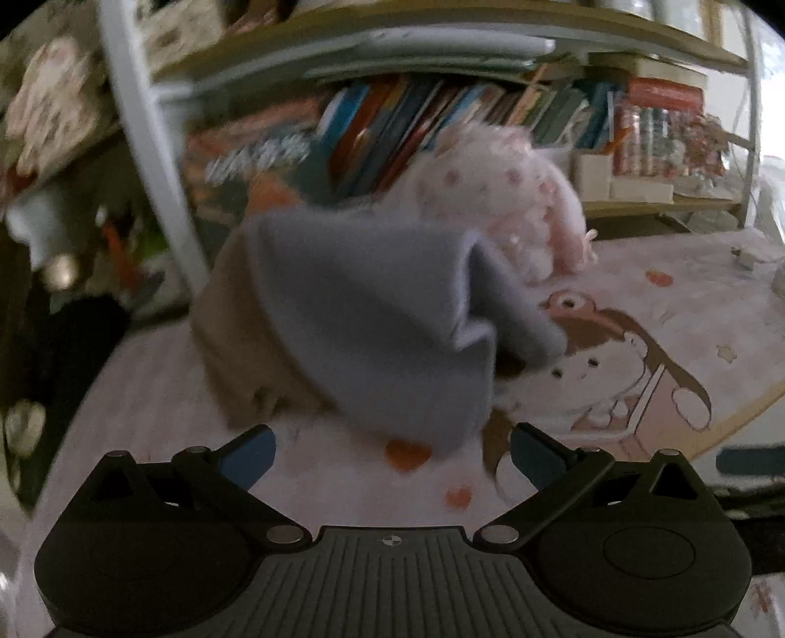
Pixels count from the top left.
Query: What is the distance between the fluffy pink-and-white plush rabbit at (510, 196) and the soft grey-lavender fleece garment at (372, 314), measured point to point, in cm? Answer in JSON.
Result: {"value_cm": 21.2}
Query: What is the distance between the pink checked cartoon-printed mat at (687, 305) and the tan brown garment at (230, 343), measured point to point, in cm? Answer in JSON.
Result: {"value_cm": 46.8}
Query: Let me know whether the soft grey-lavender fleece garment at (372, 314) exceeds 9 cm in width. Answer in JSON.
Result: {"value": true}
Query: Which of the two, the tan brown garment at (230, 343) or the soft grey-lavender fleece garment at (372, 314), is further from the camera? Answer in JSON.
Result: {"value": "tan brown garment"}
